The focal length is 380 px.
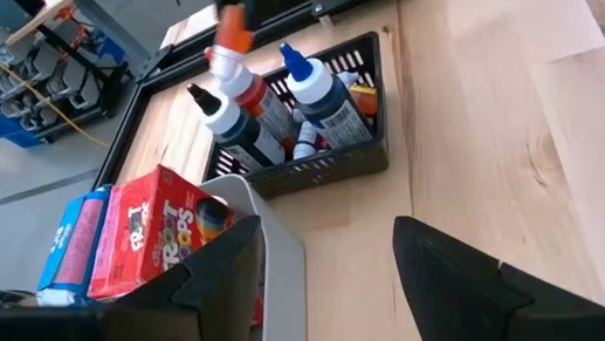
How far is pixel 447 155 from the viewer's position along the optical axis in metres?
0.27

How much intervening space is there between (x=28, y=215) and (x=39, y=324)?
3.12m

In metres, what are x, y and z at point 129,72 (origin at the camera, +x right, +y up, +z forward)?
(-1.374, 0.779, 2.966)

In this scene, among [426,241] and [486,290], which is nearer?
[486,290]

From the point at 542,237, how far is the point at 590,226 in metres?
0.02

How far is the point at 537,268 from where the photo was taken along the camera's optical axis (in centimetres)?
21.0

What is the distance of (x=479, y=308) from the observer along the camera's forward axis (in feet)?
0.22

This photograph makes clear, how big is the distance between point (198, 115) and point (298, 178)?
0.757 ft

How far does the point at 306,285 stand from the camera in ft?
0.90

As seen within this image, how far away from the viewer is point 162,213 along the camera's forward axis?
211mm

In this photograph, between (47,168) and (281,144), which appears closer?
(281,144)

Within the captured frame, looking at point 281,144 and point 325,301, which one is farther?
point 281,144

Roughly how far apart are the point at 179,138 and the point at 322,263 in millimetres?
278

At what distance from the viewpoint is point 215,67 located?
223 millimetres

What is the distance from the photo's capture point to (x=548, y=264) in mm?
209

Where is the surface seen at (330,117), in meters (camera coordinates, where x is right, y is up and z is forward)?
(0.019, 0.035, 0.255)

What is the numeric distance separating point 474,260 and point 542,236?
0.18 metres

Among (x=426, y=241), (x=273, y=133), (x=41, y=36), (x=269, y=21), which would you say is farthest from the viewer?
(x=41, y=36)

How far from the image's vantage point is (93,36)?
298.2cm

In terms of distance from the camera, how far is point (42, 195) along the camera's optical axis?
2.58 m

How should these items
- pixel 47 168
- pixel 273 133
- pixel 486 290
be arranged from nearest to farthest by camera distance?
pixel 486 290, pixel 273 133, pixel 47 168

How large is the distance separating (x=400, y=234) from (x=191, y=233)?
159 millimetres

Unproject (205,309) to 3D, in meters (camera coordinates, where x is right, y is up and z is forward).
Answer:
(-0.016, -0.023, 0.062)
